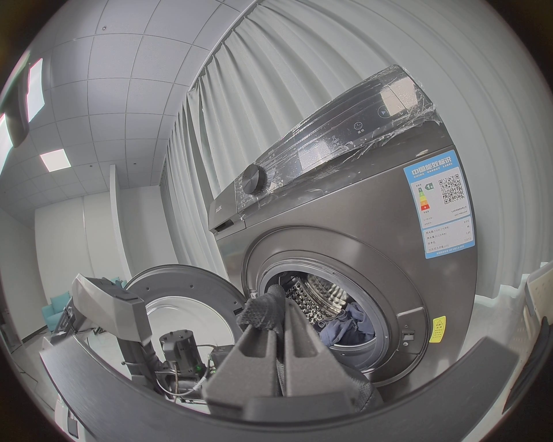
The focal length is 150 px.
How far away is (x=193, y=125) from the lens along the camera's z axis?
146.5 cm

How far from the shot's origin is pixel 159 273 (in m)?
0.318

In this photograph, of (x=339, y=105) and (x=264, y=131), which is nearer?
(x=339, y=105)

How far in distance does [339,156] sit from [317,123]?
63mm

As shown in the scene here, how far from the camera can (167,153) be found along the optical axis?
2.438 m

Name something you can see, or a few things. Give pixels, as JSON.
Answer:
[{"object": "tiled office ceiling", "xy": [115, 69]}, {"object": "energy label", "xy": [443, 201]}]

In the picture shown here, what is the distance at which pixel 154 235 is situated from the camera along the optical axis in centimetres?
296.5

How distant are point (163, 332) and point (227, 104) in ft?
5.086

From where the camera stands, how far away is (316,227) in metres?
0.226

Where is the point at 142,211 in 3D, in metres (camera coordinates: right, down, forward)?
(-3.347, -0.237, 2.948)

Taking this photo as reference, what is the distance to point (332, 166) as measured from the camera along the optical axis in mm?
180

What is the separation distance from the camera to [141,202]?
2.984 meters

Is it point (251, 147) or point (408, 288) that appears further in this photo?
point (251, 147)

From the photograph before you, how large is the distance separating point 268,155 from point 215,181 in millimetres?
1310

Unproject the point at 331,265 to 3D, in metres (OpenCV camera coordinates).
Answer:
(0.088, 0.072, 0.228)

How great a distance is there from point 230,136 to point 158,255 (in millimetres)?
3368

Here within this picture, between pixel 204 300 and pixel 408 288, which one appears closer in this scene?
pixel 408 288

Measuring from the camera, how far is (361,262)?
0.191 meters
